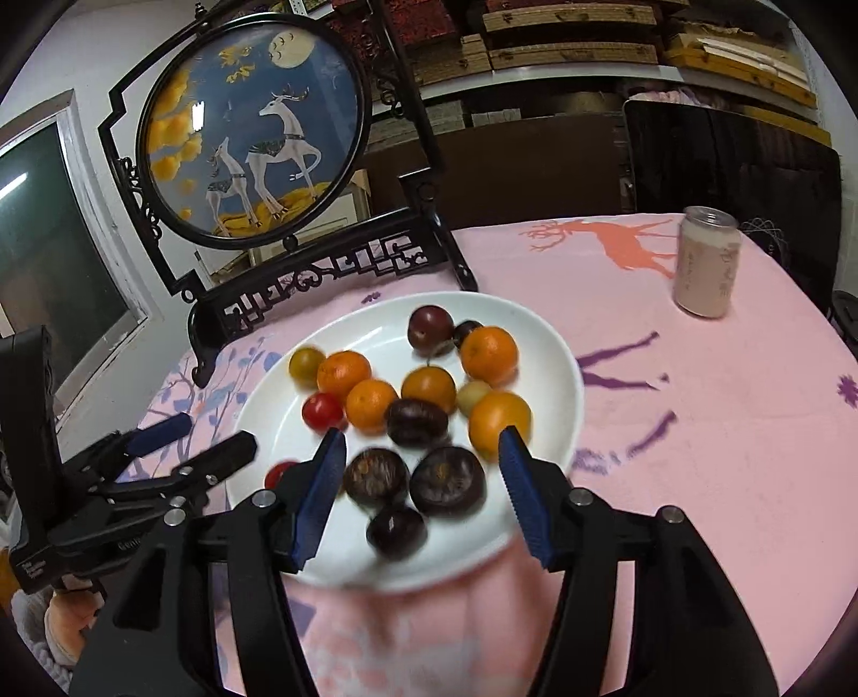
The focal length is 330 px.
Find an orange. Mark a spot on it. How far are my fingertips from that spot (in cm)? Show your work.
Where the fingertips would meet: pixel (427, 441), depth ≈ 12.9 cm
Orange: pixel (489, 351), depth ≈ 21.3 cm
Forward = object depth - fingertip depth = 21.3 - 12.9 = 8.4 cm
Right of the fingertips ≈ 4.1 cm
Down from the fingertips ≈ -3.6 cm
Total distance = sqrt(forward^2 + right^2 + down^2) = sqrt(8.4^2 + 4.1^2 + (-3.6)^2) = 10.0 cm
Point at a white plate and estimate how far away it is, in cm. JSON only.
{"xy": [549, 380], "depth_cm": 20.4}
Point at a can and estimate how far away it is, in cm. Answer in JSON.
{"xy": [698, 255], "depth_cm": 19.5}
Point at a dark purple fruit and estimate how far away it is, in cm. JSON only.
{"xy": [397, 531], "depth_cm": 14.2}
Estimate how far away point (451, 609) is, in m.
0.13
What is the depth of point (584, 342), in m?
0.25
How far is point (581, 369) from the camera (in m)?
0.23
